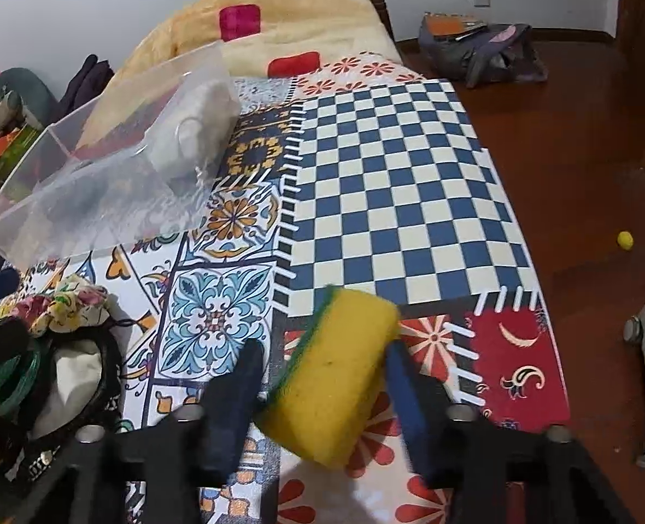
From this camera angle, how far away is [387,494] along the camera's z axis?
0.11 m

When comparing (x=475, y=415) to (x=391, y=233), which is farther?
(x=391, y=233)

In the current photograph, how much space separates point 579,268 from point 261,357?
82.0 cm

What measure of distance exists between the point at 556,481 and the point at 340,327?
0.276 feet

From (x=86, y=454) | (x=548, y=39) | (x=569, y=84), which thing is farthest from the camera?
(x=548, y=39)

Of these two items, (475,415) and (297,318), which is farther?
(297,318)

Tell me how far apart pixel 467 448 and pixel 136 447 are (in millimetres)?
78

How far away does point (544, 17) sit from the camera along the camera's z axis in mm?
1086

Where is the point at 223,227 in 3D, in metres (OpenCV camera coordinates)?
(-0.061, -0.022, 0.204)

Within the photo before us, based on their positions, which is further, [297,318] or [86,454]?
[297,318]

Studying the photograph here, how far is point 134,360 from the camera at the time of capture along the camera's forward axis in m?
0.16

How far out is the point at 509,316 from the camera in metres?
0.14

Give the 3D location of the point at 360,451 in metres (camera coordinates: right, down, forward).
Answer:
(0.015, 0.075, 0.120)

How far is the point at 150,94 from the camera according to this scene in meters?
0.27

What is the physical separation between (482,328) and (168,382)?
153 mm

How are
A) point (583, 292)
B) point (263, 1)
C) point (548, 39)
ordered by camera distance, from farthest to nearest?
point (548, 39), point (583, 292), point (263, 1)

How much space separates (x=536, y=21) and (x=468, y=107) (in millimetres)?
878

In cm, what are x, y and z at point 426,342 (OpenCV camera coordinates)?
(4.5, 3.4, 13.8)

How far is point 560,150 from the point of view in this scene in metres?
0.83

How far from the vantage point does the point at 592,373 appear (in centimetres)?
50.9

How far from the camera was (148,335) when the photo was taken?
6.73 inches

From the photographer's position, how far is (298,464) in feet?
0.40

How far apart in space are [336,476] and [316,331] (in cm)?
6.2
